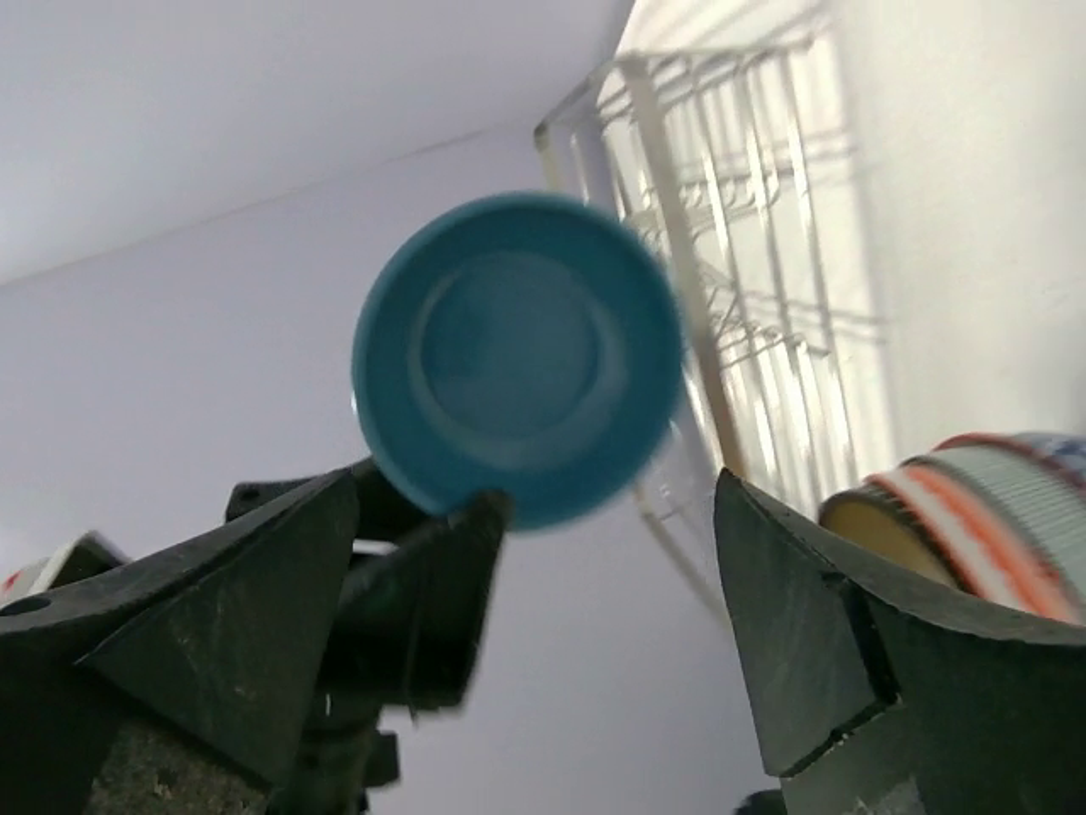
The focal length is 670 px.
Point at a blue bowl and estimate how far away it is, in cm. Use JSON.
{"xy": [518, 360], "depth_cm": 25.3}
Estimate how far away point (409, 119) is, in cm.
70.2
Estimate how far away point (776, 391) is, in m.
0.550
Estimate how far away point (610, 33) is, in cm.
65.4
